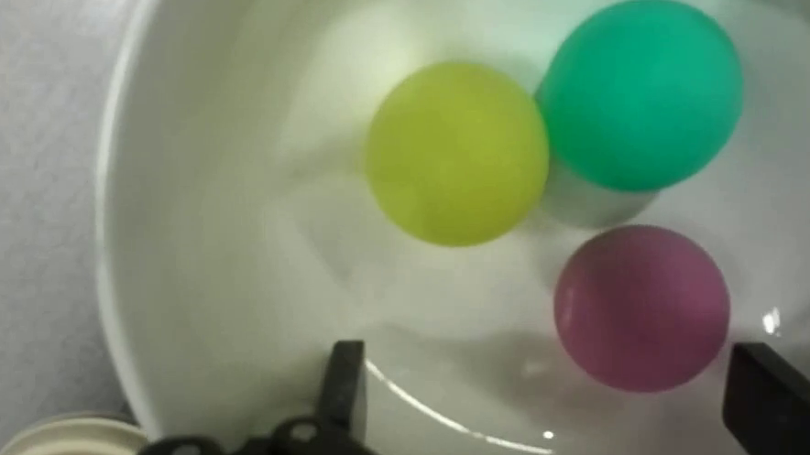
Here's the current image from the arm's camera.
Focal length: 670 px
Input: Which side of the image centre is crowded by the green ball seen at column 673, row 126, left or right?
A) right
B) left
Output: A
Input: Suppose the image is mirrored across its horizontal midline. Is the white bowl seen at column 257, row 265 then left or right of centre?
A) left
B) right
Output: A
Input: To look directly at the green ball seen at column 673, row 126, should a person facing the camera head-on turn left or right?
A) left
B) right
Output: A
